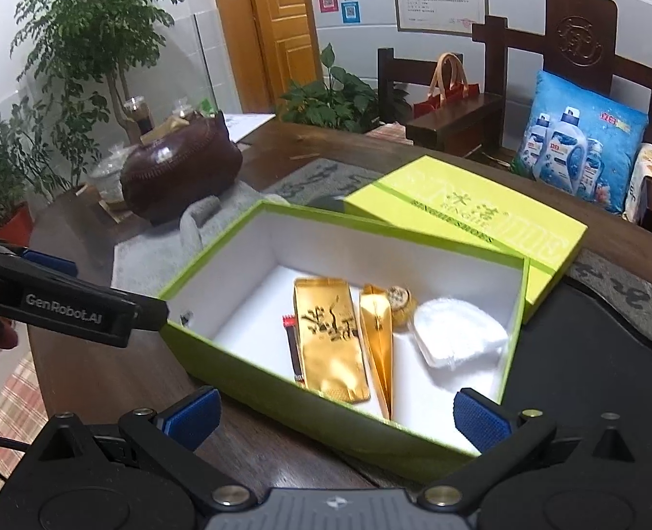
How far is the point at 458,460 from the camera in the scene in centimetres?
17.6

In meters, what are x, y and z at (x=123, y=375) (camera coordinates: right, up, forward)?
(-0.234, -0.120, 0.352)

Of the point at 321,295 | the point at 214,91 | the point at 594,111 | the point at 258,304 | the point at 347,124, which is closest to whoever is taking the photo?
the point at 321,295

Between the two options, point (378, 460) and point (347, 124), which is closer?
point (378, 460)

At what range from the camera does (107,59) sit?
1.40 meters

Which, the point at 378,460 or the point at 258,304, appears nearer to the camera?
the point at 378,460

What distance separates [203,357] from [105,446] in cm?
20.8

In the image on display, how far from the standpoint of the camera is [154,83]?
200.2cm

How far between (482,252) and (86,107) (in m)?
2.04

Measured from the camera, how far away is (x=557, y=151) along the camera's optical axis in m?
0.91

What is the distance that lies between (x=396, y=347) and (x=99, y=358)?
1.172ft

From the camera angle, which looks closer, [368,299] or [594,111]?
[368,299]

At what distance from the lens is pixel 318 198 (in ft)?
1.87

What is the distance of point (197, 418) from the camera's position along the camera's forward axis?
0.11m

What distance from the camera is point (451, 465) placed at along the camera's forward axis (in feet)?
0.60

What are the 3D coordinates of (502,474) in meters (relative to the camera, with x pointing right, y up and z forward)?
(0.035, -0.041, 0.056)

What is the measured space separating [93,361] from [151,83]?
89.09 inches

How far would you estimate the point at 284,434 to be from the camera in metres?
0.28

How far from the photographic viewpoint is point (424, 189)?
19.46 inches

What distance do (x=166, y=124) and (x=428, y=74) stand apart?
1.22 m

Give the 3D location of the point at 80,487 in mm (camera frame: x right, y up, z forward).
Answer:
(-46, -39, 45)

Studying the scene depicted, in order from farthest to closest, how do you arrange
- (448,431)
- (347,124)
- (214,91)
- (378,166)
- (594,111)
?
(214,91) → (347,124) → (594,111) → (378,166) → (448,431)

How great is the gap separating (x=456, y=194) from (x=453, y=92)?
853 mm
